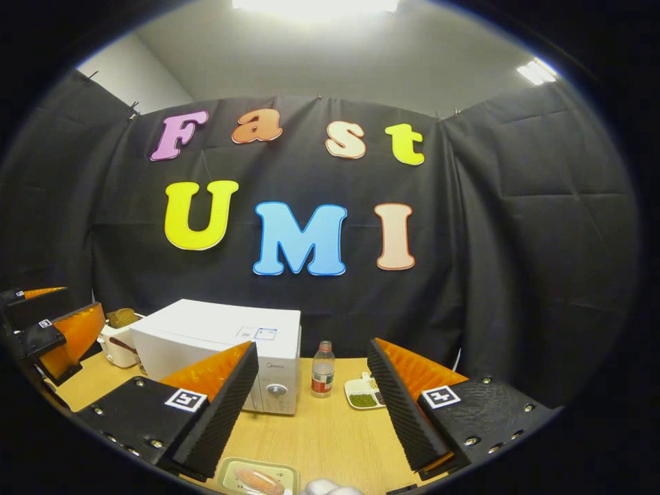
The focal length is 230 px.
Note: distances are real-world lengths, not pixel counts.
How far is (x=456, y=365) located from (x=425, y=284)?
0.469m

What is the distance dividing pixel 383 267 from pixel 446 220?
1.317 ft

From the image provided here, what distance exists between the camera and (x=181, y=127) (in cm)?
75.1

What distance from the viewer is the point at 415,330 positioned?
79.5cm

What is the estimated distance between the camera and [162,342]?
0.329 metres

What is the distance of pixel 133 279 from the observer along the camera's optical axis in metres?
0.649

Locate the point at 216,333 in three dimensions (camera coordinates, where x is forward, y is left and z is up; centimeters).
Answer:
(40.6, 24.6, -21.7)

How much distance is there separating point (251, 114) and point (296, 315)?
1.016m

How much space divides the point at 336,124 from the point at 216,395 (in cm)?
111.9

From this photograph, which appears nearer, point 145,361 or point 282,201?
point 145,361

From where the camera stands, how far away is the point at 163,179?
0.719 m

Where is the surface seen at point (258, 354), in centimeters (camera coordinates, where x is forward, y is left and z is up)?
(36.3, 13.3, -23.4)

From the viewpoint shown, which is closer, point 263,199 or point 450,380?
point 450,380

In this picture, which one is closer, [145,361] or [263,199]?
[145,361]

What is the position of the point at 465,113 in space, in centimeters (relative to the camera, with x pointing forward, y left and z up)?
(84.8, -80.4, 86.8)

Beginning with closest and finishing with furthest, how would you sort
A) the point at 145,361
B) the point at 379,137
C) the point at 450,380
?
the point at 450,380, the point at 145,361, the point at 379,137

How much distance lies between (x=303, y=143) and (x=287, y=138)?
0.075 m

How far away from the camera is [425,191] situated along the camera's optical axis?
908 mm

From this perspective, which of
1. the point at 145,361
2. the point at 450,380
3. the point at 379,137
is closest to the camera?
the point at 450,380

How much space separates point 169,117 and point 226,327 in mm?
1224

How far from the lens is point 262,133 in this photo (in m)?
0.822

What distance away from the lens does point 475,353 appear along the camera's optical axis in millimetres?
630

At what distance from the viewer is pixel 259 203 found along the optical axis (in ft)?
2.578
